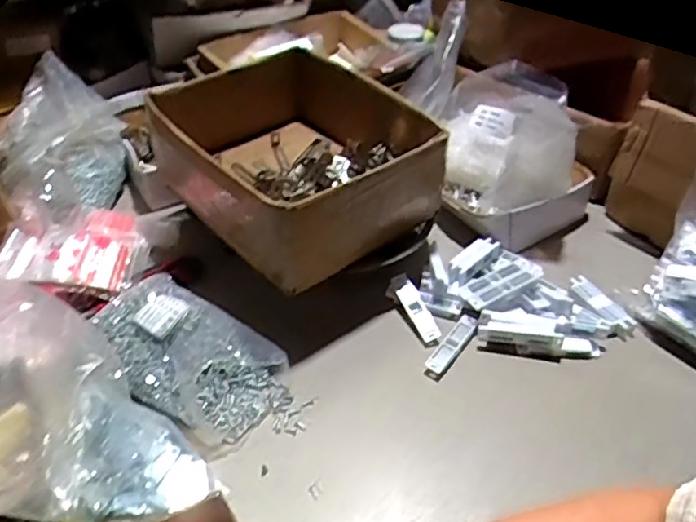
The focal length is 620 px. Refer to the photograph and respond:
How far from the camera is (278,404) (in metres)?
0.658

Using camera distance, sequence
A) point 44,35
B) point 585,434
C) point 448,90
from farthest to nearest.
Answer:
point 44,35
point 448,90
point 585,434

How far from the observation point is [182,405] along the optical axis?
618 millimetres

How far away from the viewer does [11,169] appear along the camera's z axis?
84.3 centimetres

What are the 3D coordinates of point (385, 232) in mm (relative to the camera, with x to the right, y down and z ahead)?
(47, -36, 770)

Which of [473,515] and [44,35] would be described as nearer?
[473,515]

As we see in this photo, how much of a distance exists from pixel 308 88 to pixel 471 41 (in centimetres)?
24.1

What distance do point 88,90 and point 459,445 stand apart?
0.686 metres

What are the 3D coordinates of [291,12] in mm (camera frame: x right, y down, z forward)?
(-94, -410, 1017)

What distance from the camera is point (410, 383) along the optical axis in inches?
27.13

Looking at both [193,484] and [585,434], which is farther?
[585,434]

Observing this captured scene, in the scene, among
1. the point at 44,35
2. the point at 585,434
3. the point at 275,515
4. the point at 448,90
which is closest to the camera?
the point at 275,515

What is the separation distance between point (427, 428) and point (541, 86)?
50.8 cm

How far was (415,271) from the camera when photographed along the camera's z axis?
76.7 centimetres

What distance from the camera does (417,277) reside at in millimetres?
764

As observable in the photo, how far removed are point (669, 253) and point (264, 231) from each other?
491 millimetres

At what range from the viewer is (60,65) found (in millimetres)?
868

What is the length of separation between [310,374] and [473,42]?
52.9 cm

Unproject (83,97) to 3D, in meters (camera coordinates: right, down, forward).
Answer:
(-0.373, -0.231, 0.869)

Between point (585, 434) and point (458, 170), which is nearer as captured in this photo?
point (585, 434)

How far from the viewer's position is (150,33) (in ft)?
3.195

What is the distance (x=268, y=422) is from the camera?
64.3cm

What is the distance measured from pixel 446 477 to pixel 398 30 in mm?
801
